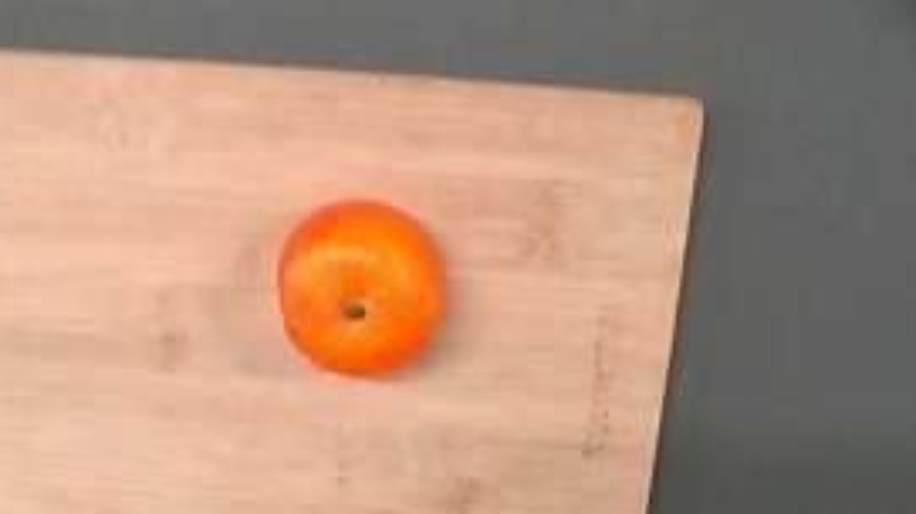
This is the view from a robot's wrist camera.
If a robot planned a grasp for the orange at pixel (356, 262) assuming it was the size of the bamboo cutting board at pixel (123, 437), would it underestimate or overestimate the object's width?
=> overestimate
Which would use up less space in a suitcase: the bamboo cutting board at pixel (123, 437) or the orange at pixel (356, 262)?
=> the orange
